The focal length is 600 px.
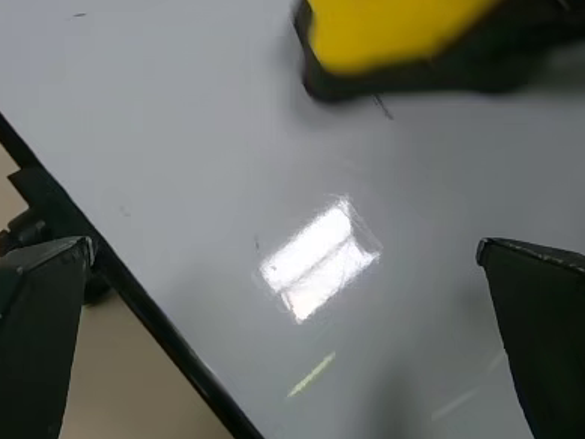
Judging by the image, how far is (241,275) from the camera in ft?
0.457

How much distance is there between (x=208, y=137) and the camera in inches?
6.05

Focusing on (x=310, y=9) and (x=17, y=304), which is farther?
(x=310, y=9)

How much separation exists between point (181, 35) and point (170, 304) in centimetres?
7.8

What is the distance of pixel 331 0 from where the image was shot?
0.512ft

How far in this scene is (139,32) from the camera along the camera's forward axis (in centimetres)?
16.3

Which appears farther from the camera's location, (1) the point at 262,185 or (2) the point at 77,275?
(1) the point at 262,185

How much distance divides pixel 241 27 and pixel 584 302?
0.121 m

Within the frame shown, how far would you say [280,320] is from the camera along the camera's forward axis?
0.135 metres

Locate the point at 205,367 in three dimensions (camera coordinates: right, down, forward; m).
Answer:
(-0.019, 0.032, 0.129)

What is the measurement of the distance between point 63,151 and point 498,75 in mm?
118

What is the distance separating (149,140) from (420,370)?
0.086 m

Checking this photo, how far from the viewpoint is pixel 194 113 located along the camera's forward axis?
6.13 inches

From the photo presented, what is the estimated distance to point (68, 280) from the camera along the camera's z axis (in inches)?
3.58

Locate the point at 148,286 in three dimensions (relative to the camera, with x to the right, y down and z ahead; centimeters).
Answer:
(-3.3, 1.5, 13.5)

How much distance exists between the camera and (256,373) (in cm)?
12.9

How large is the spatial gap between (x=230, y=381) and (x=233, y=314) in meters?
0.015

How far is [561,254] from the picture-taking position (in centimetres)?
9.5

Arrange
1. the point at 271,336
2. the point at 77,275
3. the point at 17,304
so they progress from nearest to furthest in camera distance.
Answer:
the point at 17,304 → the point at 77,275 → the point at 271,336

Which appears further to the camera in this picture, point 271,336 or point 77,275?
point 271,336

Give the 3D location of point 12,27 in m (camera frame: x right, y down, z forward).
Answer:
(-0.078, -0.054, 0.157)

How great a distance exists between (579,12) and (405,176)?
0.186ft

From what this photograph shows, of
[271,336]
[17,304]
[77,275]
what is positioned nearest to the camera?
[17,304]
